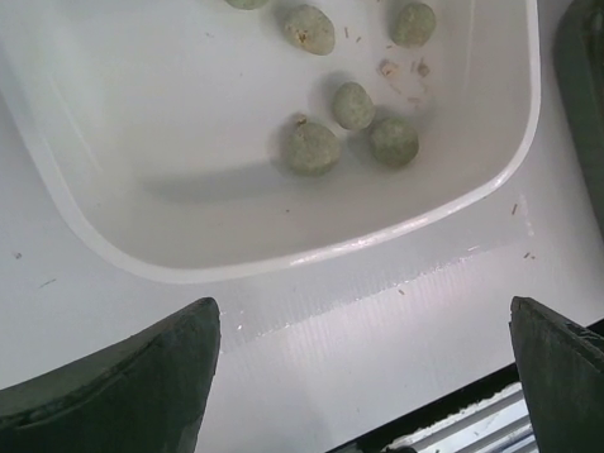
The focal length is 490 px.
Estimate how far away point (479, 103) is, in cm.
34.0
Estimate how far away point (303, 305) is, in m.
0.357
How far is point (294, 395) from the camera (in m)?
0.369
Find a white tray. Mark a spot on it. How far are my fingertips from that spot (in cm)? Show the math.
Where the fingertips would meet: at (363, 310), depth ≈ 14.9 cm
White tray: at (155, 96), depth ≈ 29.1 cm
Ahead = object depth - fingertip depth = 29.1 - 14.9 = 14.2 cm
Right of the fingertips ≈ -12.6 cm
Down from the fingertips ≈ -10.9 cm
Straight-line distance = sqrt(ahead^2 + right^2 + down^2) = sqrt(14.2^2 + (-12.6)^2 + (-10.9)^2) = 21.9 cm
